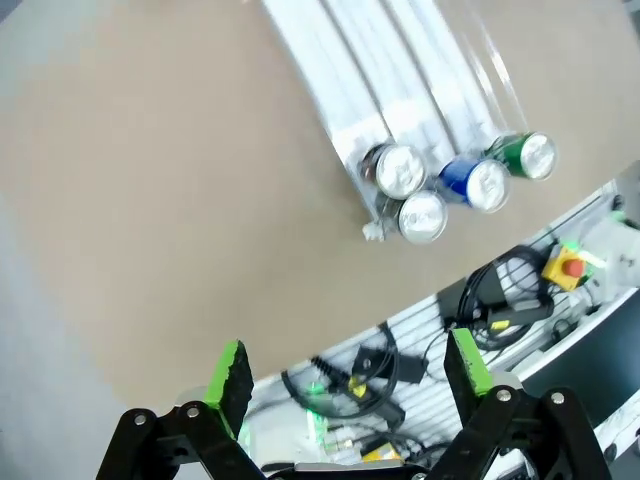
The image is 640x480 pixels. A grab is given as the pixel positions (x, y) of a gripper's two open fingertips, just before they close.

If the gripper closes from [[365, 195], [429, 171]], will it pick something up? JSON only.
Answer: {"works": true}

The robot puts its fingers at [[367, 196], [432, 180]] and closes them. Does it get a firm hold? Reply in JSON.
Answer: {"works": true}

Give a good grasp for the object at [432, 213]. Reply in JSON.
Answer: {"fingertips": [[369, 198], [442, 192]]}

